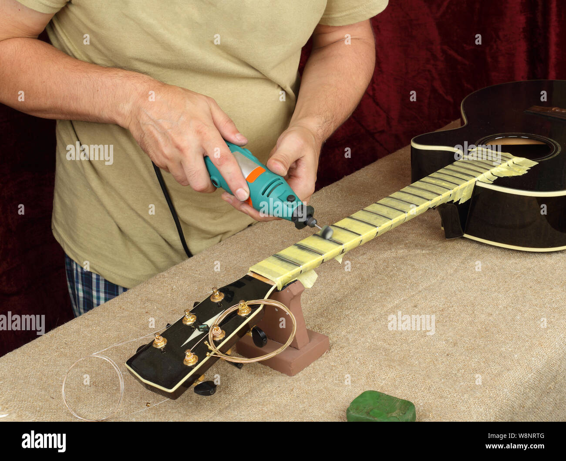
In this image, is the brown neck support stand narrower than 14 centimeters? Yes or no?
yes
Give your best guess for how wide the black power cord is. Report lengths in centimeters. Just the number.
0.5
How wide must the gripper open to fit around the rotary tool in centimeters? Just the number.
4.6
